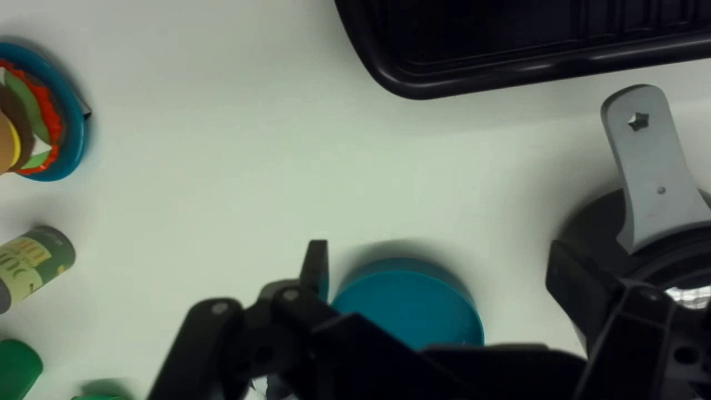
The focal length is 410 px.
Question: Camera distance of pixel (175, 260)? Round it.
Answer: In this image, the depth of pixel (175, 260) is roughly 33 centimetres.

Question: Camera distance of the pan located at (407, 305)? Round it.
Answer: In this image, the depth of the pan located at (407, 305) is roughly 31 centimetres.

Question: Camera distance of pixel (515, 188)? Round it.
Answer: In this image, the depth of pixel (515, 188) is roughly 27 centimetres.

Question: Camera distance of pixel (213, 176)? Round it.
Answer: In this image, the depth of pixel (213, 176) is roughly 30 centimetres.

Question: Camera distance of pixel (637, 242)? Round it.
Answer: In this image, the depth of pixel (637, 242) is roughly 19 centimetres.

